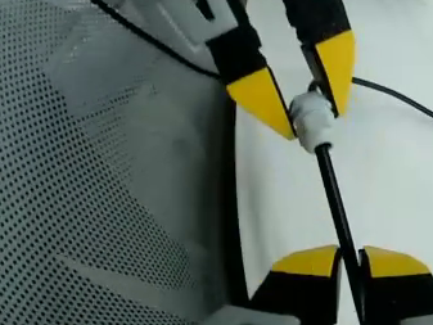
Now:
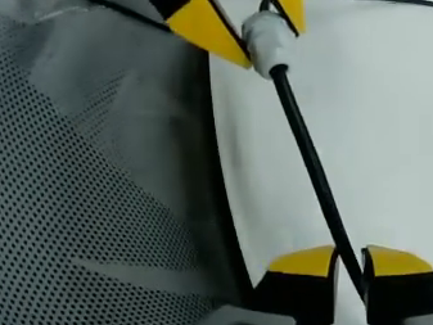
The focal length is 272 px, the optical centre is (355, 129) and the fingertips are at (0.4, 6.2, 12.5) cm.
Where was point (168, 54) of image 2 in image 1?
[186, 75]
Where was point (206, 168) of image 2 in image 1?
[218, 200]
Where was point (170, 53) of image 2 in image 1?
[188, 74]
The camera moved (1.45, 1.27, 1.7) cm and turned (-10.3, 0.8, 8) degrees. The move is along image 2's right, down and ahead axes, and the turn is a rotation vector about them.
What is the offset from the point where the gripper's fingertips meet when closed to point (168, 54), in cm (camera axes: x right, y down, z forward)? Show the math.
In image 1: (186, 75)
Lens distortion: too large to triangulate
Estimated depth ≈ 21.4 cm
Right of the camera ≈ -18.3 cm
Down from the camera ≈ -7.3 cm
Offset = (right, down, depth) - fingertips = (-18.3, -7.3, 21.4) - (0.4, 6.2, 12.5) = (-18.7, -13.5, 8.9) cm
Between the fingers? no
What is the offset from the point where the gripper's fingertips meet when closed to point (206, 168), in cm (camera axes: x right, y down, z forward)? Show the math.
In image 1: (218, 200)
Lens distortion: too large to triangulate
Estimated depth ≈ 19.4 cm
Right of the camera ≈ -12.0 cm
Down from the camera ≈ 3.2 cm
Offset = (right, down, depth) - fingertips = (-12.0, 3.2, 19.4) - (0.4, 6.2, 12.5) = (-12.4, -3.0, 6.9) cm
Between the fingers? no
